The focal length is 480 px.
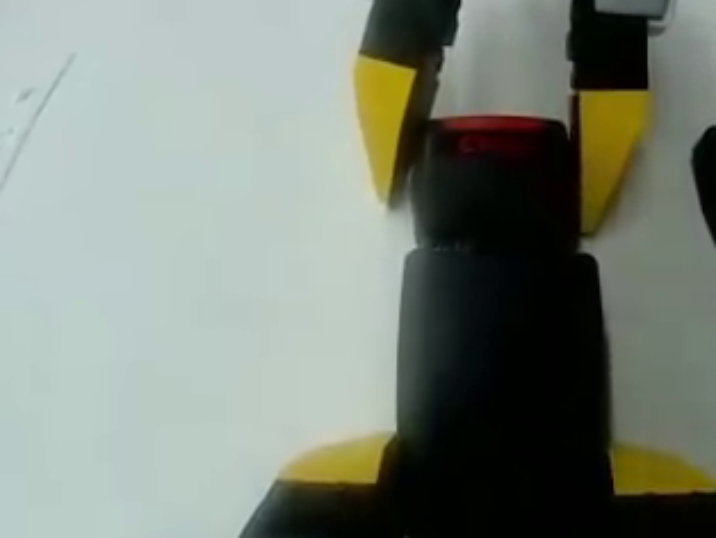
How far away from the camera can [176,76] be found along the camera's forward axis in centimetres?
23.3

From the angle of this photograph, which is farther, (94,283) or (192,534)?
(94,283)

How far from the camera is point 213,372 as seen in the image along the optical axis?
0.508ft

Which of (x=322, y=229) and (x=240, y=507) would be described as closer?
(x=240, y=507)

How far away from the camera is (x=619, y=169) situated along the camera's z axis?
5.02 inches

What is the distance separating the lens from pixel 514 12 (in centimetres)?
20.2

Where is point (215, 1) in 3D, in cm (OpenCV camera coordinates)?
(-10.0, -16.1, 26.4)

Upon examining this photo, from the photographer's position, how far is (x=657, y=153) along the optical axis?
15.1cm

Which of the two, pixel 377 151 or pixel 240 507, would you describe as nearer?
pixel 240 507

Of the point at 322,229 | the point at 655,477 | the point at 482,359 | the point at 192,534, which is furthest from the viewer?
the point at 322,229

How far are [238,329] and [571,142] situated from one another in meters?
0.124

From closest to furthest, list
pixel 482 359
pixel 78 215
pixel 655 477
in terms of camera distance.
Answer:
pixel 655 477, pixel 482 359, pixel 78 215

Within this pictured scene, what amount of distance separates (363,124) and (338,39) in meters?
0.088

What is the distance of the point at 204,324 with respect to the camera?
0.535 ft

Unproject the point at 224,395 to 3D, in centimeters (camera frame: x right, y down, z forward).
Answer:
(-4.5, 4.1, 15.0)

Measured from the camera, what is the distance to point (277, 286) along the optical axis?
0.535ft

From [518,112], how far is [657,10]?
0.074 meters

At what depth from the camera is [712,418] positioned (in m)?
0.109

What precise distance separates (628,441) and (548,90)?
0.454 feet

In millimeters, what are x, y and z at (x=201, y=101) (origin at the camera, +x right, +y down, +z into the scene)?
(-80, -77, 217)

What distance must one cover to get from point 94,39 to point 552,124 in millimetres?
322

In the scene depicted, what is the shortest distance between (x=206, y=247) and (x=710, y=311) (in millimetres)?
177

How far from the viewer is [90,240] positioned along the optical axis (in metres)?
0.195
